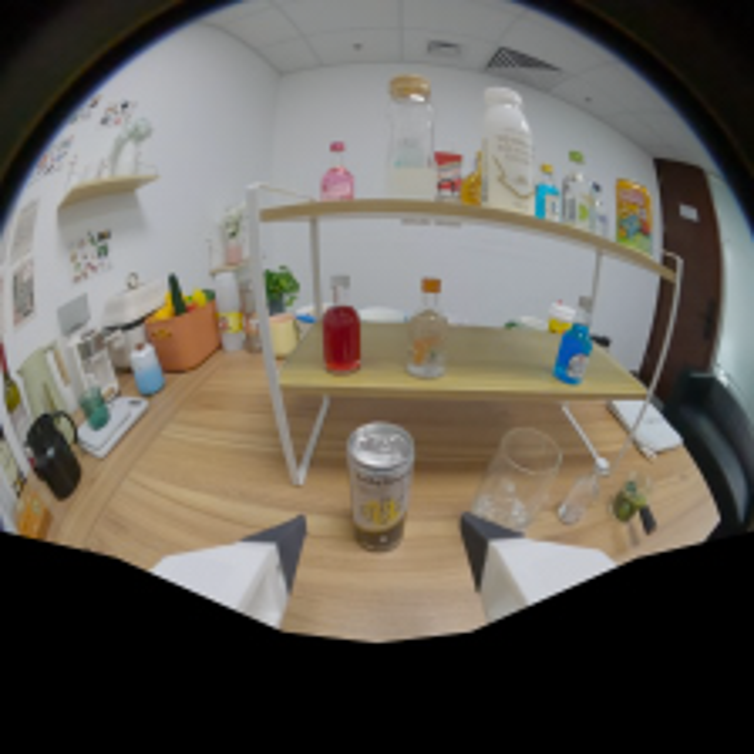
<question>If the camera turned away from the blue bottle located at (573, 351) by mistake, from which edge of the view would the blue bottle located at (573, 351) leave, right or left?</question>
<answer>Right.</answer>
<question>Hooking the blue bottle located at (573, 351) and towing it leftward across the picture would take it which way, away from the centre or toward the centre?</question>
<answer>Toward the centre.</answer>
